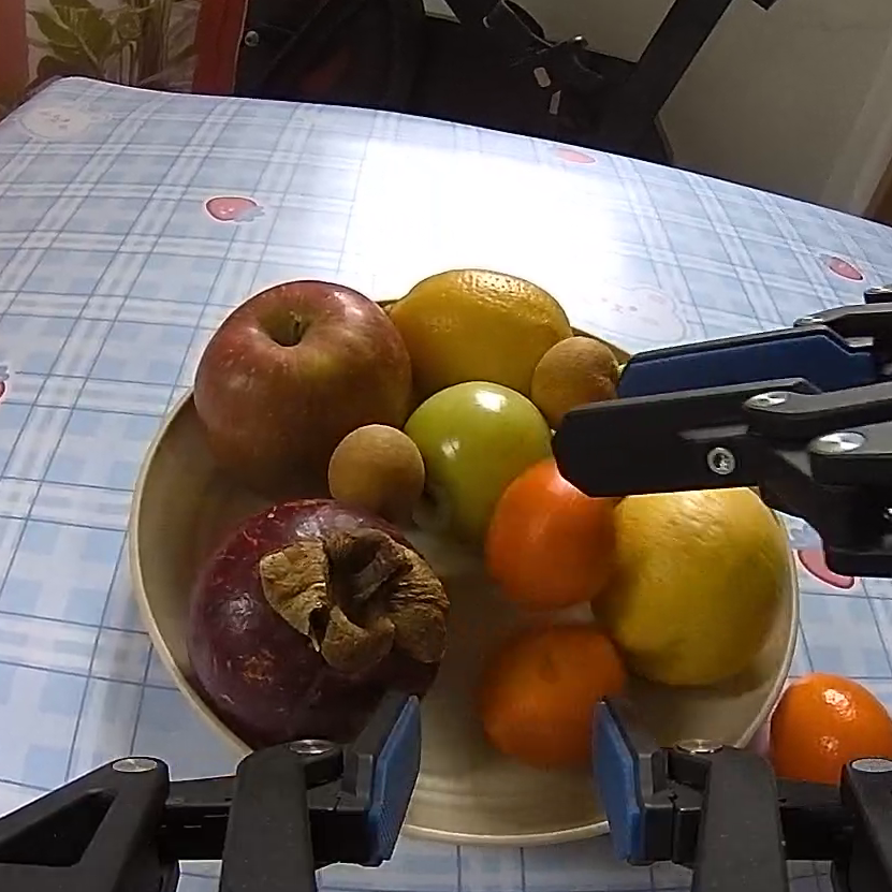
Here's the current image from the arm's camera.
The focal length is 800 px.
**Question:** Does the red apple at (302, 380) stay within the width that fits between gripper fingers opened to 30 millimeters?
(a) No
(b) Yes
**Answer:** (a) No

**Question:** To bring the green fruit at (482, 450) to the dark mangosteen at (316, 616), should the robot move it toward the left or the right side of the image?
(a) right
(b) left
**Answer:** (b) left

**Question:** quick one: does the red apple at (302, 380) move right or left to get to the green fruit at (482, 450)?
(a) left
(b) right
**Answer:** (b) right

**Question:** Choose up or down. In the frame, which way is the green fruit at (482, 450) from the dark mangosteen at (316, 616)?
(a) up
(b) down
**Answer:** (a) up

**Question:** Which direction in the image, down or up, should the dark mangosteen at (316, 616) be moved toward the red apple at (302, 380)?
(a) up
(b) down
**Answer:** (a) up

